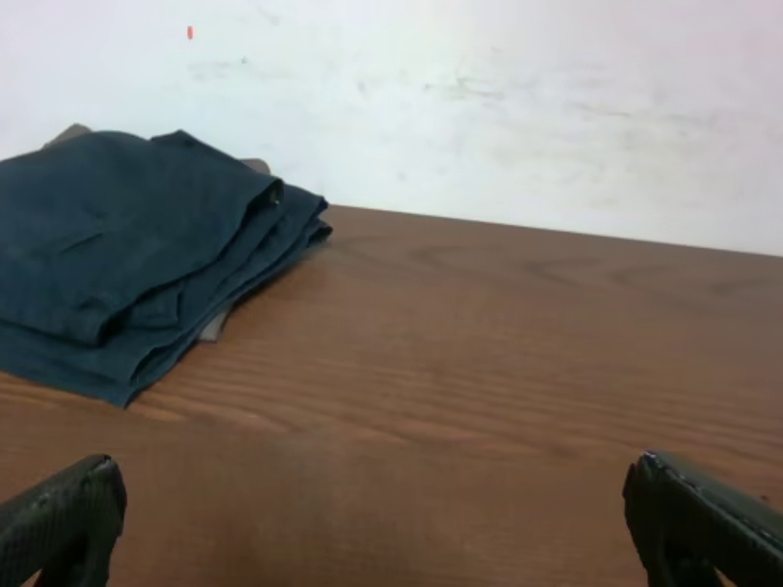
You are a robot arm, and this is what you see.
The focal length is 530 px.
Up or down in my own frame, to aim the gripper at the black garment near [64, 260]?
Down
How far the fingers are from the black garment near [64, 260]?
About 35.1 centimetres
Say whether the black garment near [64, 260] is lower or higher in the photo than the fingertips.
Higher
